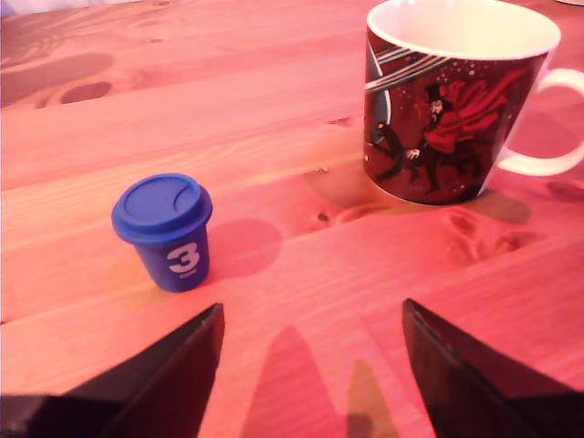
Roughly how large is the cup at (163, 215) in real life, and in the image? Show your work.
Physical size ~ 4.5 cm
Opposite edges: (137, 182), (207, 270)
Size in pixels = sqrt((207 - 137)**2 + (270 - 182)**2) = 112 px
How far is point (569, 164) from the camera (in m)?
0.19
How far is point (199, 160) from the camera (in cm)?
24.5
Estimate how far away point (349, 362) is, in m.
0.15
